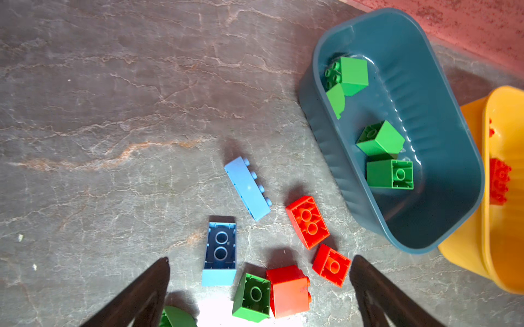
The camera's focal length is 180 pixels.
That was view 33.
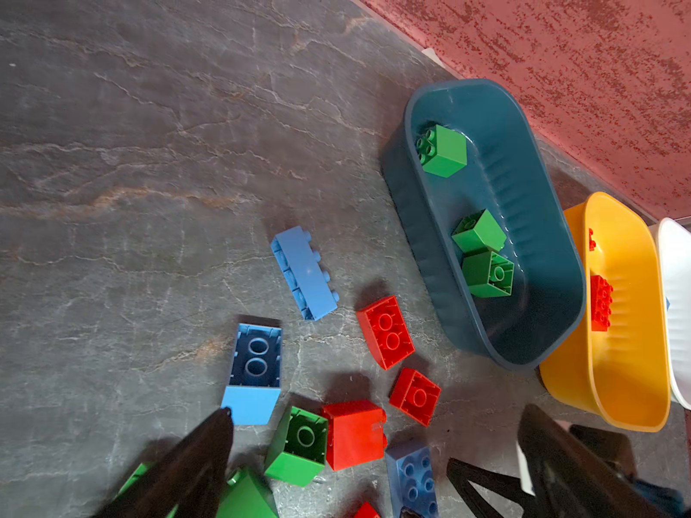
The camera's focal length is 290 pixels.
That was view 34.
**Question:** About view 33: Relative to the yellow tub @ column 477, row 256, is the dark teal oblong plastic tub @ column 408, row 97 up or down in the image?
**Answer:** Up.

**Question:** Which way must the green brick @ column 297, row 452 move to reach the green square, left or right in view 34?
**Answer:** Right.

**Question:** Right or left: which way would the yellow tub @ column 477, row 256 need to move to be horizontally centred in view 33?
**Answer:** Left.

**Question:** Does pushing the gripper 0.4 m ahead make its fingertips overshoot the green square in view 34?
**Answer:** Yes.

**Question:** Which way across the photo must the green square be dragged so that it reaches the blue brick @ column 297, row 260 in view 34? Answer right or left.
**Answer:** Left.

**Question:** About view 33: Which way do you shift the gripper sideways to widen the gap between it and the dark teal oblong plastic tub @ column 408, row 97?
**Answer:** Left.

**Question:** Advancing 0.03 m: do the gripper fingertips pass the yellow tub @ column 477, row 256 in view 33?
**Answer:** No.

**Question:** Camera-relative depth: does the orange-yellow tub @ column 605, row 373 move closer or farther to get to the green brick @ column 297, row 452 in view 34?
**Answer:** Closer.

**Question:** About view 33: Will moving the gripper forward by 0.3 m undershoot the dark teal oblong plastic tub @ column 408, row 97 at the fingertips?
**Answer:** No.

